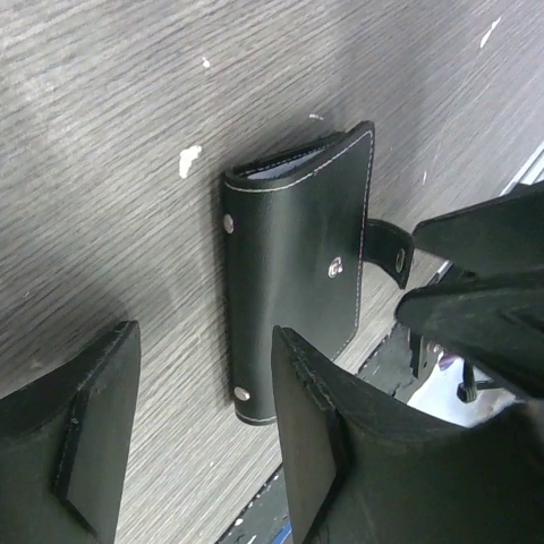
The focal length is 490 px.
Prompt: Test item: indicate whether the wallet is located left or right of the gripper.
Response: right

Prompt: What is the projected distance from the fingertips to the wallet along the approach direction in centimeters?
Response: 3.6 cm

